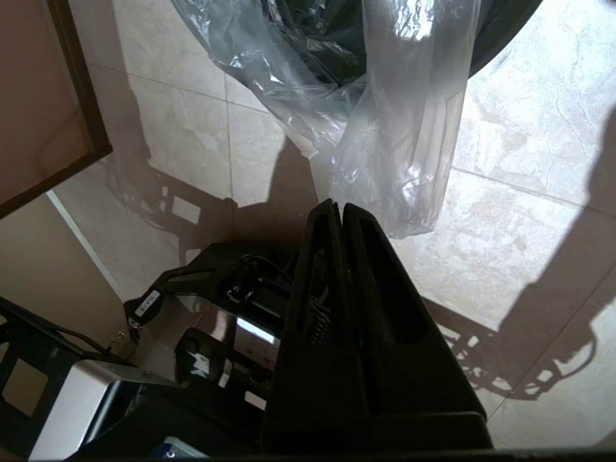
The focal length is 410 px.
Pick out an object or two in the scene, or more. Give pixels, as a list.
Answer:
- bag [400,148]

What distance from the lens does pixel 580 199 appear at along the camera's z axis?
1.715 ft

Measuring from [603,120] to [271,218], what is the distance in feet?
1.738

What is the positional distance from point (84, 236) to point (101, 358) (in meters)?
0.761

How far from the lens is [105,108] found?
80.7 cm

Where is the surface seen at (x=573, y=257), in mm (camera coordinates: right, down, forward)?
(371, 37, 572)

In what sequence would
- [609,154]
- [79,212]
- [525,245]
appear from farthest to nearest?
[79,212] → [525,245] → [609,154]

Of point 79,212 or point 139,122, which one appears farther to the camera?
point 79,212

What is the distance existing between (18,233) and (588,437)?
1331 mm

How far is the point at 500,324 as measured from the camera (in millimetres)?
698

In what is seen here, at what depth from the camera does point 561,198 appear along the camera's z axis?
53.2 centimetres

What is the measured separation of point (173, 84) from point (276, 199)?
262 mm

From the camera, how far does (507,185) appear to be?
55.3cm

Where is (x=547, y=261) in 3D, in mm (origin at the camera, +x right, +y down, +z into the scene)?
(346, 44, 594)

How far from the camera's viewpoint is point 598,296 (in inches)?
23.17

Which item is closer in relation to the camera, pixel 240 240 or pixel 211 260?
pixel 211 260

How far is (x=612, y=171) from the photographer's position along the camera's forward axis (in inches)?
19.18

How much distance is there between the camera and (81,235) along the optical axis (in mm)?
1169
